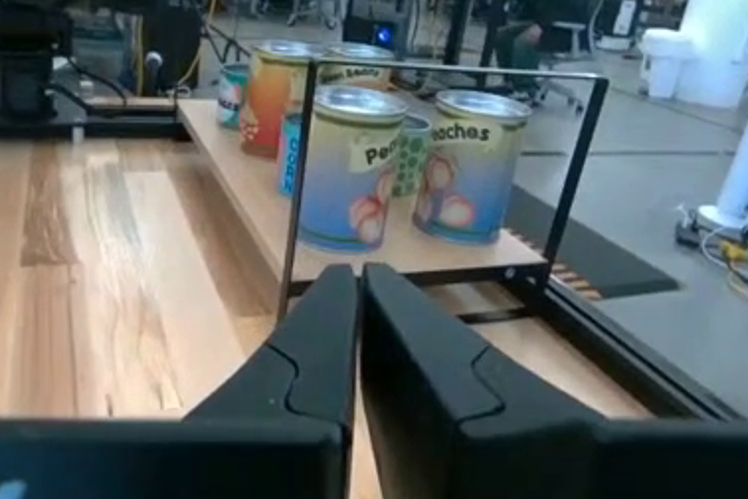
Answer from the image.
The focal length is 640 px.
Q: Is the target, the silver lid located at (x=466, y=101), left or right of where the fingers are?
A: right
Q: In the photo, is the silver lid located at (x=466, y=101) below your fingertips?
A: no
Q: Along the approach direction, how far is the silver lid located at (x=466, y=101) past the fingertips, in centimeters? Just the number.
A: 36.1
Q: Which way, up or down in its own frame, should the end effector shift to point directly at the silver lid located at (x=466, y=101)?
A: down
